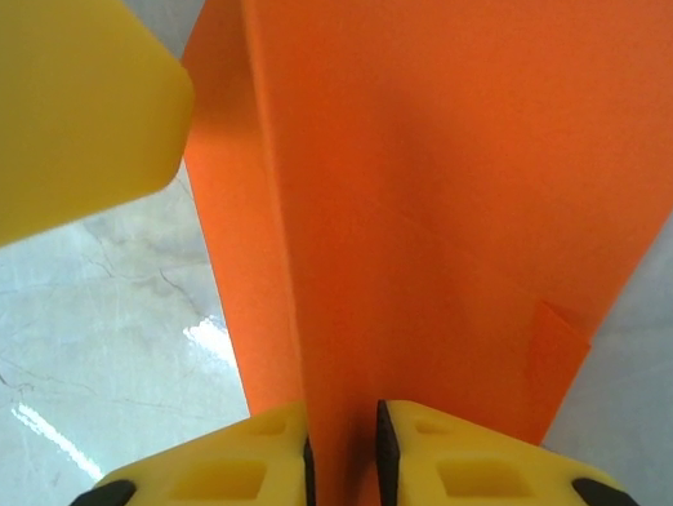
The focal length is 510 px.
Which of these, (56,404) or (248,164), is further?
(56,404)

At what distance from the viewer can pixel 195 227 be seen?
0.11m

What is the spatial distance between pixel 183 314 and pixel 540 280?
0.235 ft

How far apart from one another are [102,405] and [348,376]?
0.201 ft

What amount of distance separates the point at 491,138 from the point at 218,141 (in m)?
0.05

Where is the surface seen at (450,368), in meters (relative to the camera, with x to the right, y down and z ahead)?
(0.020, 0.021, 0.091)

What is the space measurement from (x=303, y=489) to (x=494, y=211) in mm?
53

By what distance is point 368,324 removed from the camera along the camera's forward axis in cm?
9.5

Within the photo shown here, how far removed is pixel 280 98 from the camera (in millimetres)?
97

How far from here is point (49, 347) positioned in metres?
0.12

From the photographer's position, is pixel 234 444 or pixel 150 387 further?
pixel 150 387

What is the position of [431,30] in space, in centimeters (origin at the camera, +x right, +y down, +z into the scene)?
(1.7, -4.0, 8.8)

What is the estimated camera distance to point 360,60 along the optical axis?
3.65 inches

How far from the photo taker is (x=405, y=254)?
0.09 metres

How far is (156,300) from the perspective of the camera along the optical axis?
11.1cm

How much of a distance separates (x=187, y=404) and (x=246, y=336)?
2.2cm

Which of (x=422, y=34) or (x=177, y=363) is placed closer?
(x=422, y=34)

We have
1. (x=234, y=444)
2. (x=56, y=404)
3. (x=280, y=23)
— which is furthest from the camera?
(x=56, y=404)

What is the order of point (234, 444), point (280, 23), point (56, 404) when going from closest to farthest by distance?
point (234, 444), point (280, 23), point (56, 404)

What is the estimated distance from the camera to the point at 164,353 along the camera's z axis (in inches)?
4.37

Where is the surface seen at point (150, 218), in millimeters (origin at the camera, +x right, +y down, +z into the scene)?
(-41, -7, 110)

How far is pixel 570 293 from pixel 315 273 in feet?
0.15

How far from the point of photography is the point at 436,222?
9.0 cm
